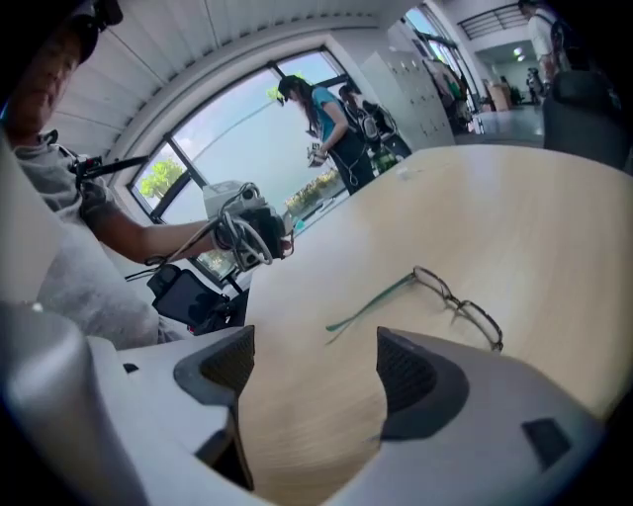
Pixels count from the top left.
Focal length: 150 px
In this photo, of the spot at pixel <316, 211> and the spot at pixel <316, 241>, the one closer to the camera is the spot at pixel <316, 241>.
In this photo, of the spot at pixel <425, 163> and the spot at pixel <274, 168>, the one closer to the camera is the spot at pixel <425, 163>.
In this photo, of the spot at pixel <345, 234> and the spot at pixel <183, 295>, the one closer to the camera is the spot at pixel <345, 234>.
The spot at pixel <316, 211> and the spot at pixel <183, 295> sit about 181.9 cm from each other.
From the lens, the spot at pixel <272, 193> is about 191.1 cm away.
